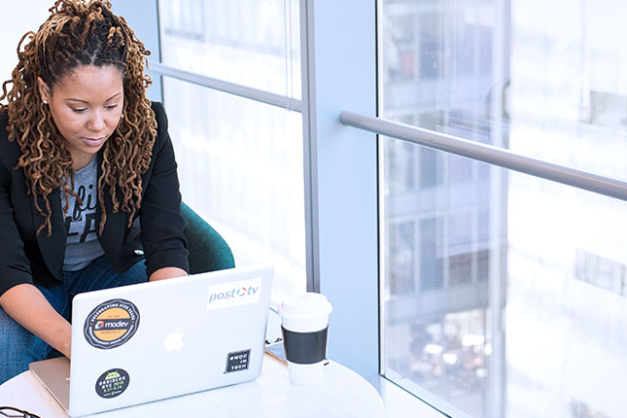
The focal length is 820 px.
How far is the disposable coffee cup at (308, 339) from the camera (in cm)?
131.7
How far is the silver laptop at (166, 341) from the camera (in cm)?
122.9
